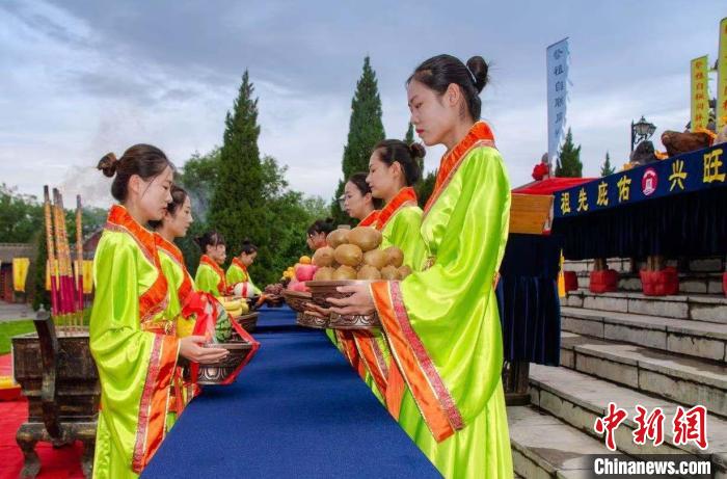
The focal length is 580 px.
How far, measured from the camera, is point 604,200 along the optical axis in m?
5.52

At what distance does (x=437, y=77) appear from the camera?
169 cm

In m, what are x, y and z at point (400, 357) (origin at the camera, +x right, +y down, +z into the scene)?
(0.09, 0.30, 1.48)

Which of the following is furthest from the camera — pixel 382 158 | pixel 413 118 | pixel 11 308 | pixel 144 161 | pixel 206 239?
pixel 11 308

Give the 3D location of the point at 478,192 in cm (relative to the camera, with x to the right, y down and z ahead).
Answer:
(30, -12, 151)

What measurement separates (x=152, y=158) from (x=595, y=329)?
13.8 ft

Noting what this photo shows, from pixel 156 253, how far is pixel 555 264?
2433 millimetres

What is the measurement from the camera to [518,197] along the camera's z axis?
302 cm

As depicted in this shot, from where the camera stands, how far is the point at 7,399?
18.8 feet

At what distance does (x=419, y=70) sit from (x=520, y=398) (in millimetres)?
2820

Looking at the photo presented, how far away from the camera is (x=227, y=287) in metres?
8.34

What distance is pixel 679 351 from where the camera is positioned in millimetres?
3861

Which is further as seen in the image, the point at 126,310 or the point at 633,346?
the point at 633,346

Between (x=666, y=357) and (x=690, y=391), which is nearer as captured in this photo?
(x=690, y=391)

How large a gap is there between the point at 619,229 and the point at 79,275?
16.3ft

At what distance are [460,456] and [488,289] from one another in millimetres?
458

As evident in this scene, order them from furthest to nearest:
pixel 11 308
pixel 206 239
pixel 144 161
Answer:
1. pixel 11 308
2. pixel 206 239
3. pixel 144 161

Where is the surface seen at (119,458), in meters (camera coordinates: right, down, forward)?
(-0.82, 0.73, 1.93)

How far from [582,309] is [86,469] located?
500 cm

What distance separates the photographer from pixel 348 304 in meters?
1.49

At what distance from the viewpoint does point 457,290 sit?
4.75ft

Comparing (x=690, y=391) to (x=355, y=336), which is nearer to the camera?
(x=355, y=336)

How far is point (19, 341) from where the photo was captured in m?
3.46
